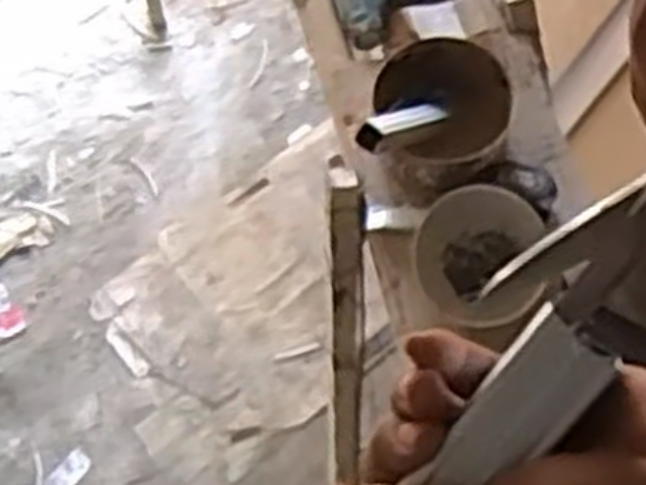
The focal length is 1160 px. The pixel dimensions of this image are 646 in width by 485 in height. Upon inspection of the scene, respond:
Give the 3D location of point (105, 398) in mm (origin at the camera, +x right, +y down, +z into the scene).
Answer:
(-511, 362, 2803)

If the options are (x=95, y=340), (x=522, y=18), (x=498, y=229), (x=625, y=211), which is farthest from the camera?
(x=95, y=340)

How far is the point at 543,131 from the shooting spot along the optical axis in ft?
4.919

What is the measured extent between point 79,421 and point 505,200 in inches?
65.83

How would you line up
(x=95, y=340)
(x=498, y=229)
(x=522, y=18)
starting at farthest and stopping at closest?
(x=95, y=340), (x=522, y=18), (x=498, y=229)

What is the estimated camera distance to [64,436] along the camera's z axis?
2769mm

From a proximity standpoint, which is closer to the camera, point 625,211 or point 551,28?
point 625,211

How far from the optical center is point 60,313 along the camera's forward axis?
2863mm

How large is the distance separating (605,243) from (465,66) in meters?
1.113

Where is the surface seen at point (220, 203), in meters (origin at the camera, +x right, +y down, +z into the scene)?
(-0.259, -0.099, 2.940)

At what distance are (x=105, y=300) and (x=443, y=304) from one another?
164.6cm

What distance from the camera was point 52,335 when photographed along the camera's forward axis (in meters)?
2.846

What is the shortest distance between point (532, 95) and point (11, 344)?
171.2cm

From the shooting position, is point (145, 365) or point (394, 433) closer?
point (394, 433)

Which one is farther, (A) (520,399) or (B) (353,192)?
(B) (353,192)

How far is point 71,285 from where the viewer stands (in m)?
2.879

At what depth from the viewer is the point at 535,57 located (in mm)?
1570

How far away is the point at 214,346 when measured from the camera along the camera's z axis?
9.325ft

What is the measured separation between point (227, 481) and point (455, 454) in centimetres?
242.4

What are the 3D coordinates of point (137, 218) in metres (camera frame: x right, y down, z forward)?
(-0.468, -0.062, 2.947)

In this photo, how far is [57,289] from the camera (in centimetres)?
288.3

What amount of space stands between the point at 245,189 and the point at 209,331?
1.231ft

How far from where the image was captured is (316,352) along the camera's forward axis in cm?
288.7
